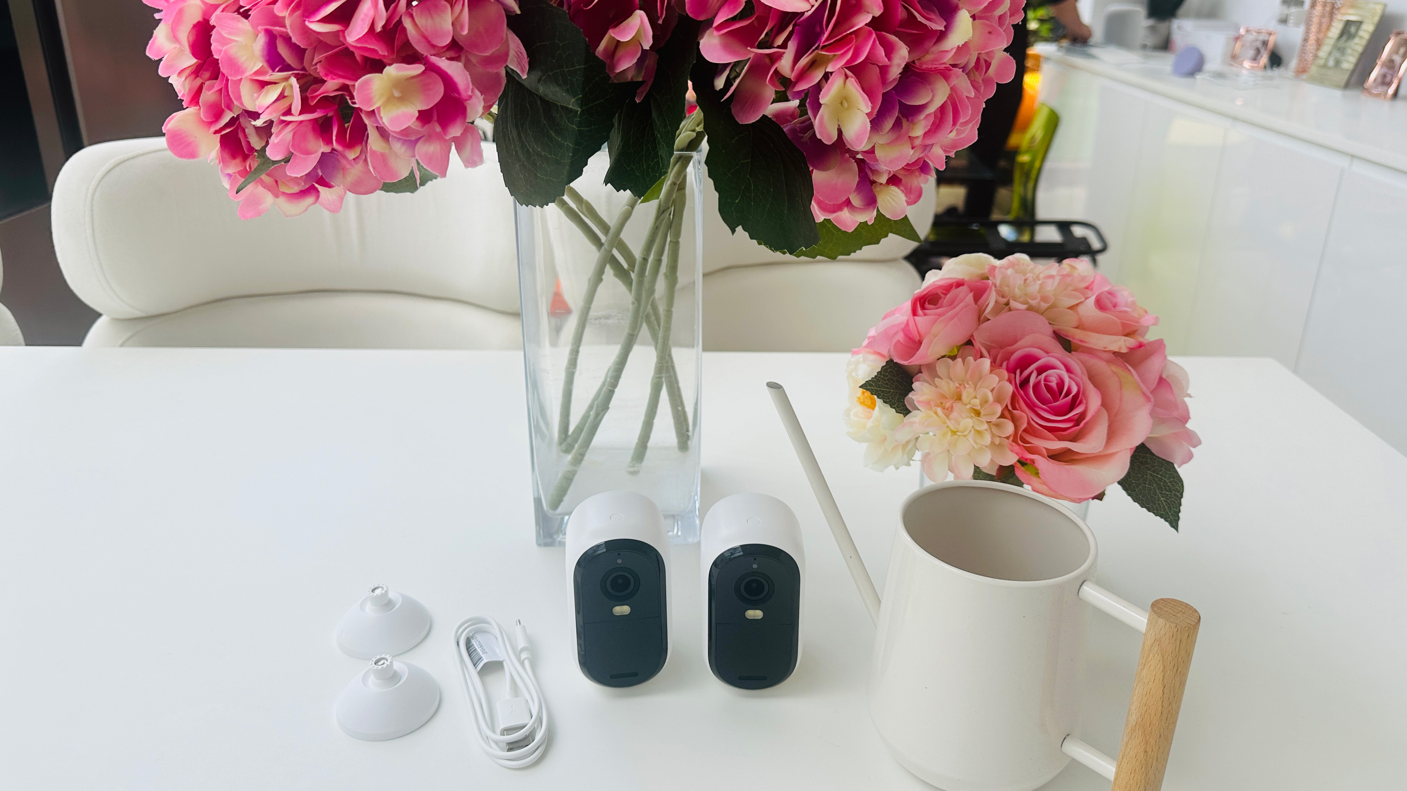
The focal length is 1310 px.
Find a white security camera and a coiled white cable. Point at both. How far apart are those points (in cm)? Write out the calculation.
White security camera: at (752, 590), depth ≈ 60.2 cm
Coiled white cable: at (515, 691), depth ≈ 62.1 cm
Offset in the image plane ≈ 12.2 cm
Depth offset = 62.1 - 60.2 = 1.9 cm
Total distance = √(offset in the image plane² + depth offset²) = √(12.2² + 1.9²) = 12.3 cm
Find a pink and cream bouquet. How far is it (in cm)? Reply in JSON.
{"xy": [1025, 383], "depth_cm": 61.0}
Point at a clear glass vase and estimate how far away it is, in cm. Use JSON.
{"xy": [615, 345], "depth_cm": 68.1}
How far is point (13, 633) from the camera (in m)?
0.66
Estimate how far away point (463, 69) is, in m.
0.50
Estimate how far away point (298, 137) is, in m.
0.52
